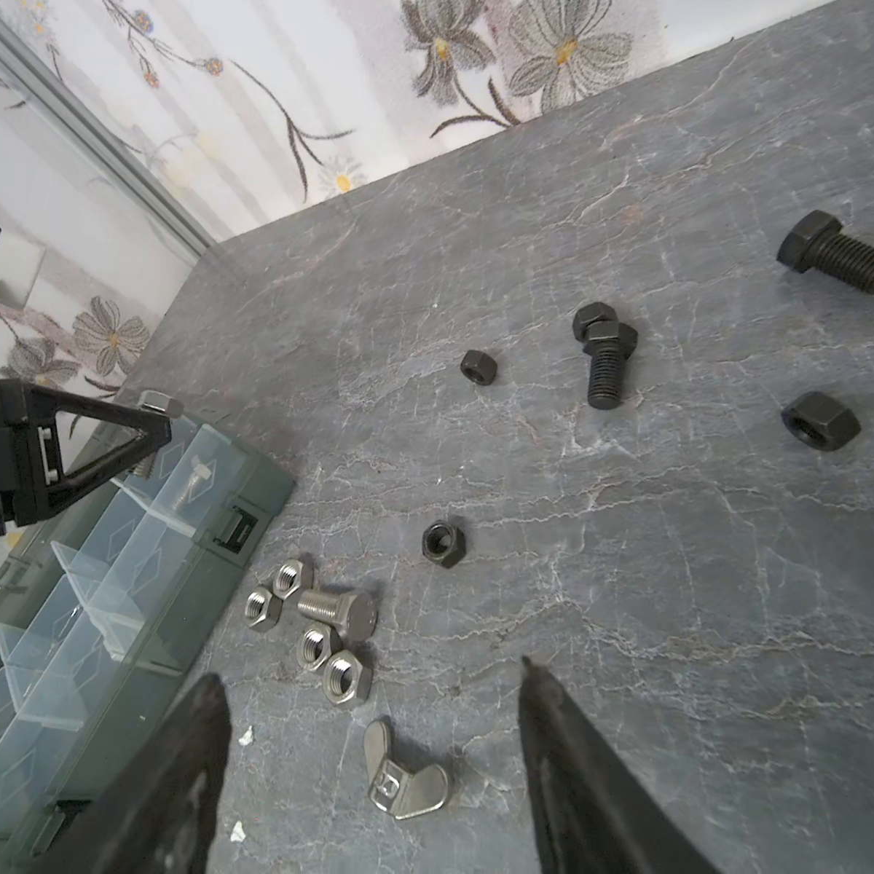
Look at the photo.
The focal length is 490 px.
> does the gripper need to shift right to line up with the loose silver screw at 335,609
Nope.
> What is the depth gap between the gripper fingertips and the loose silver screw at 335,609, along the approach direction only in cm?
14.2
> The wing nut at 402,780 closer than 10 cm to the fingertips?
Nope.
> State the distance between the gripper fingertips and the tray at 205,598. (Unit: cm)
27.3
